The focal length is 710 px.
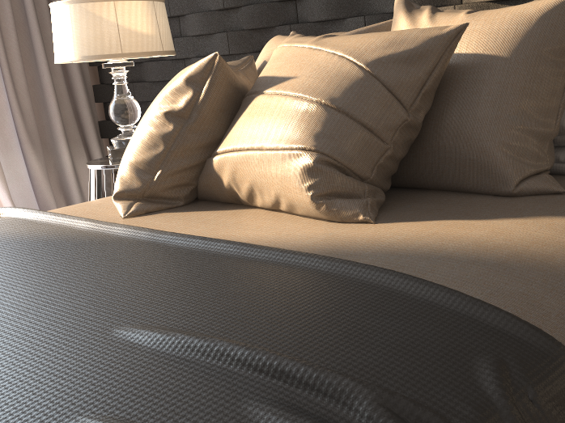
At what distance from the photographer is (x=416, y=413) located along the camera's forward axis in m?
0.72

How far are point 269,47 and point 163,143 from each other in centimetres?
63

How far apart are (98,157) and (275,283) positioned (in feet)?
10.5

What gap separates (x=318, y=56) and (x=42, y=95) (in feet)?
8.78

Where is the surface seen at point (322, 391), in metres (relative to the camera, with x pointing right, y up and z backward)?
(0.04, -0.19, -0.76)

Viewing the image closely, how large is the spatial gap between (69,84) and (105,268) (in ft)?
10.0

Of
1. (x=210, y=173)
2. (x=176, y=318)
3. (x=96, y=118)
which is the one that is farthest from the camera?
(x=96, y=118)

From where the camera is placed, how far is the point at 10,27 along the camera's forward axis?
3.82 meters

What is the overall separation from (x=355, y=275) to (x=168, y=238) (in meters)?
0.48

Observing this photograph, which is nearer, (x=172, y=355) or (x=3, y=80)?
(x=172, y=355)

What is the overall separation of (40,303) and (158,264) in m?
0.20

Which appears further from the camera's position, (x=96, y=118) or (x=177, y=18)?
(x=96, y=118)

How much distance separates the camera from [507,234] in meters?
1.26

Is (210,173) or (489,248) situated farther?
(210,173)

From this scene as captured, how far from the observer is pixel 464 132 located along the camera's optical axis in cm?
158

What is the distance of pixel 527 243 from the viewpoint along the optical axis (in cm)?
122

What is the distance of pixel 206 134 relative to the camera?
70.9 inches

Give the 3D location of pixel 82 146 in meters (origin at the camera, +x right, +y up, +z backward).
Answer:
(-1.07, 0.36, -4.09)

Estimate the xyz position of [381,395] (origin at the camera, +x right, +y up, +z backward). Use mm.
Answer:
(103, -190, -736)

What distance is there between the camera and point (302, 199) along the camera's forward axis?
151 centimetres

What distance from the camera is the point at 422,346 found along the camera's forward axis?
2.81 feet

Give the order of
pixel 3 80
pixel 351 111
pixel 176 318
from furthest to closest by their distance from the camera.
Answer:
pixel 3 80
pixel 351 111
pixel 176 318

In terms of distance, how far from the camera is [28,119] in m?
3.88
